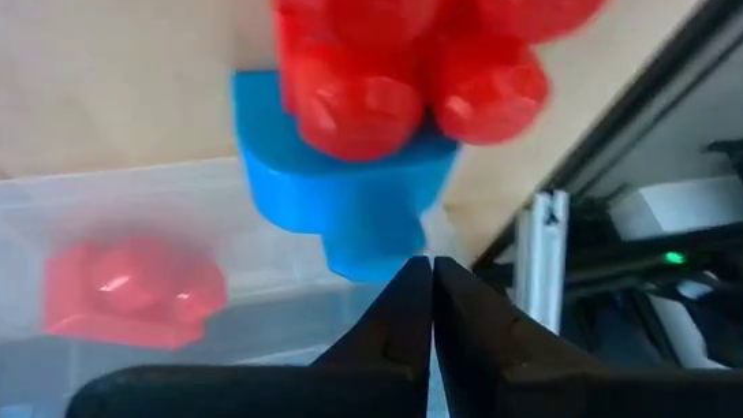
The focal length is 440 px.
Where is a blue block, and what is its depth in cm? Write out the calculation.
Position in the image: (358, 204)
Endpoints: (239, 150), (421, 213)
Apparent span = √((421 - 239)² + (213 - 150)²) = 193 px
Physical span ≈ 5.0 cm
Distance from the camera = focal length × physical span / apparent span = 440 × 5.0 / 193 = 11.4 cm
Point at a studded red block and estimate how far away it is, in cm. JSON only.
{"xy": [134, 288], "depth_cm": 17.1}
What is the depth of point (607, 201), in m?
2.67
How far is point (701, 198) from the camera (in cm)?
258.3
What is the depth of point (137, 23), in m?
0.10
